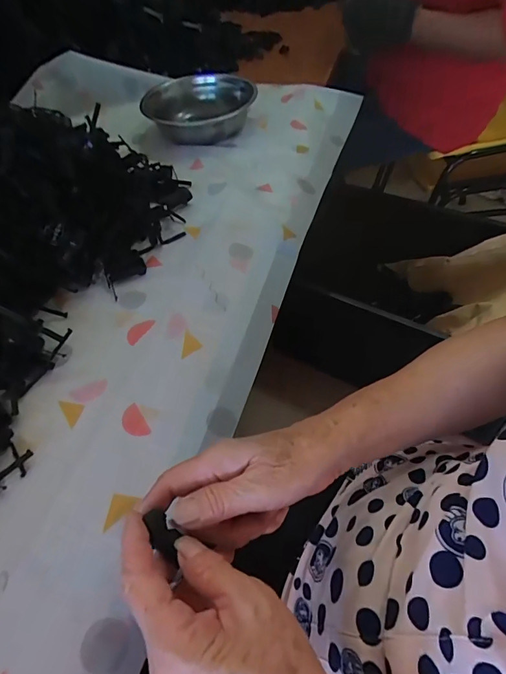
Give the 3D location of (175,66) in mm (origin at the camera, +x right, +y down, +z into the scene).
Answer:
(-196, -680, 983)

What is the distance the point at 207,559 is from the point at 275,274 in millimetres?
341

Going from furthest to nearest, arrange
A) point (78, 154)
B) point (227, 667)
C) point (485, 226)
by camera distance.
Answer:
1. point (485, 226)
2. point (78, 154)
3. point (227, 667)

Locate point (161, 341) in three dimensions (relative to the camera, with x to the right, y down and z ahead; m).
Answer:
(-0.101, 0.005, 0.431)

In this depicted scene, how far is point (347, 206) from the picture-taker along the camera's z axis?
3.385 feet

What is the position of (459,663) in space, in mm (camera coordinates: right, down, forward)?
(101, 160, 191)

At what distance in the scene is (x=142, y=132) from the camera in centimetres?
71.4

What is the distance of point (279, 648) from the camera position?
18.9 cm

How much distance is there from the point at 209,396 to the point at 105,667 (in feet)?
0.704

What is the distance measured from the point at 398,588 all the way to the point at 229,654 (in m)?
0.126

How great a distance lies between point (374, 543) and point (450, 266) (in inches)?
33.44

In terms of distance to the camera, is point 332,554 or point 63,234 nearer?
point 332,554

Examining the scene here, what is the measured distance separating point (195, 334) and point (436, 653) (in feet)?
1.061

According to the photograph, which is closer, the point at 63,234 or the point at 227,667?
the point at 227,667

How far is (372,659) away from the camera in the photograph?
9.37 inches

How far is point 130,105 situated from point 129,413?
2.251ft

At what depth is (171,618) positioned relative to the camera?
7.66 inches

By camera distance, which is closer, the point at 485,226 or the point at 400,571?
the point at 400,571

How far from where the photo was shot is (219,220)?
1.799 feet

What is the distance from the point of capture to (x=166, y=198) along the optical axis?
1.902 feet

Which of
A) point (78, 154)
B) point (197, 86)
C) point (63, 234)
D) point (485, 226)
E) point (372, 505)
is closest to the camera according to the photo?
point (372, 505)

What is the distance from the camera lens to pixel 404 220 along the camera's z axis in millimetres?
1033

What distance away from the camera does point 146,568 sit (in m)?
0.213
